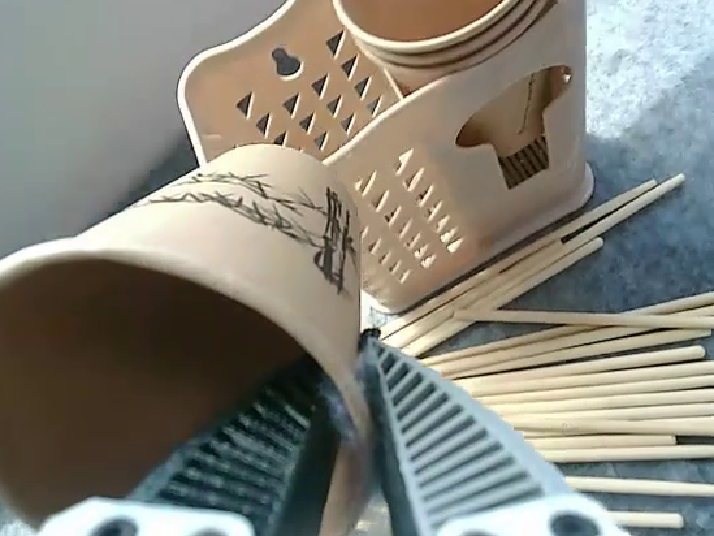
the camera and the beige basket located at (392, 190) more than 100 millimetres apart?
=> yes
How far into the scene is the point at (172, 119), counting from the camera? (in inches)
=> approx. 17.2 inches
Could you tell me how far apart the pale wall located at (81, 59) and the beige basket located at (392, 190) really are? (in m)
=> approx. 0.251 metres
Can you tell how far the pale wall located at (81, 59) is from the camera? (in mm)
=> approx. 369 millimetres
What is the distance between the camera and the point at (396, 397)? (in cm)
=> approx. 11.0 centimetres
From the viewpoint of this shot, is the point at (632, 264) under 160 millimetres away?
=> no
